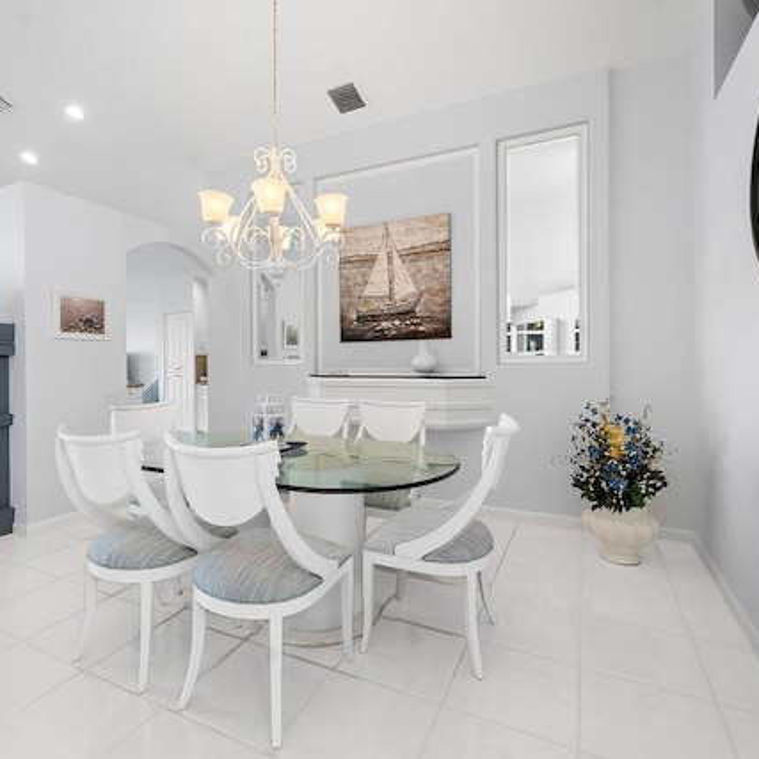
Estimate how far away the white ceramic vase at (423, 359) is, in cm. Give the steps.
Endpoints: (424, 340), (424, 374)
Physical size ~ 27.1 cm
Size in the image = 374 - 340 = 34 px
Focal length ~ 470 px
Depth = focal length * physical size / size in the image = 470 * 27.1 / 34 = 374.6 cm
